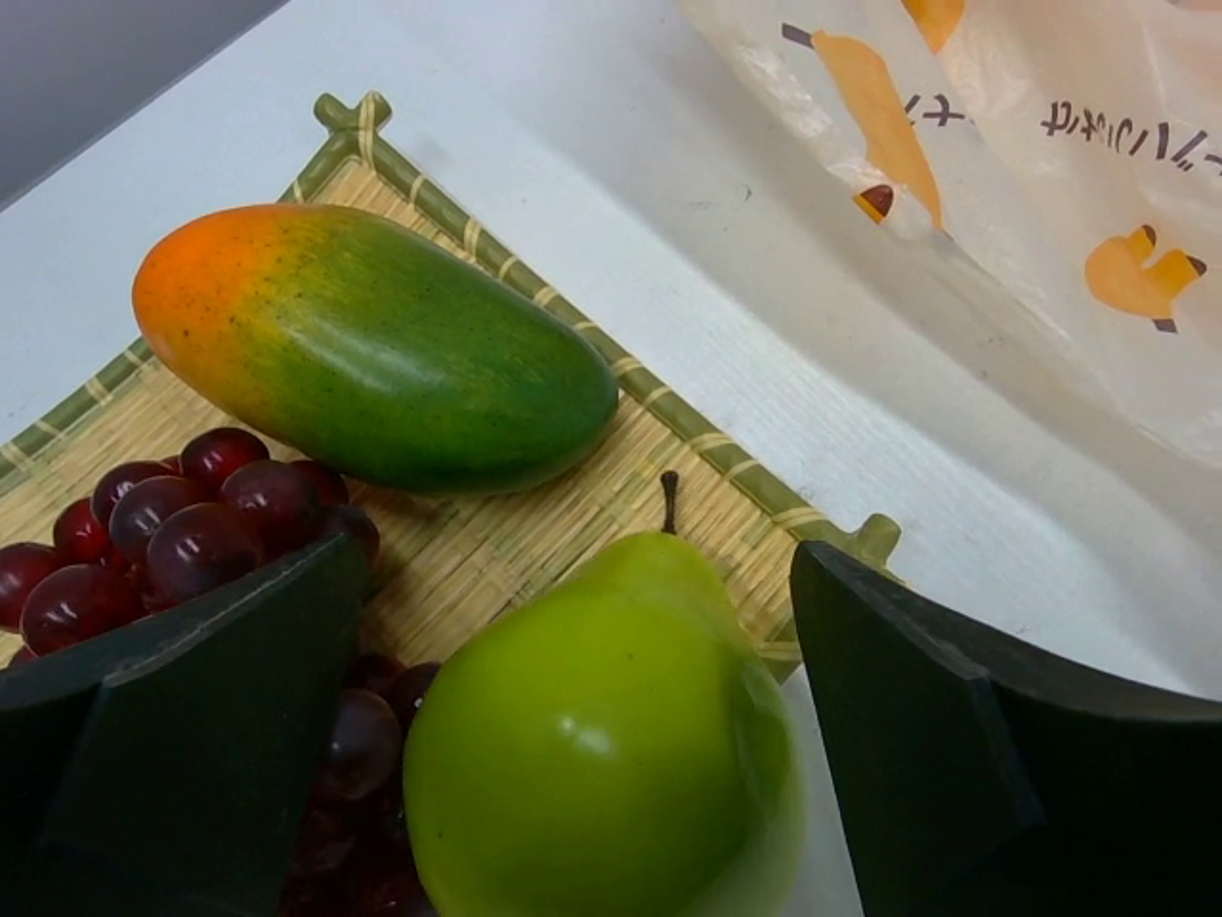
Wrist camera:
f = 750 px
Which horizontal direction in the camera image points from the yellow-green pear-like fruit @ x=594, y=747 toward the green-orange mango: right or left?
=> Left
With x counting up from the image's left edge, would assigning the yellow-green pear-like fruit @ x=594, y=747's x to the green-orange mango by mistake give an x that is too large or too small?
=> Too large
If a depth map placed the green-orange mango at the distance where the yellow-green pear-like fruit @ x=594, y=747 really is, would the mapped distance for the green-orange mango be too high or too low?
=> Too low
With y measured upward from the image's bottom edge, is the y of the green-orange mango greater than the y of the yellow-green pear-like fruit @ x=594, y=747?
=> Yes
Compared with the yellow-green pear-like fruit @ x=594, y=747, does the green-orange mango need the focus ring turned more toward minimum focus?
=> No
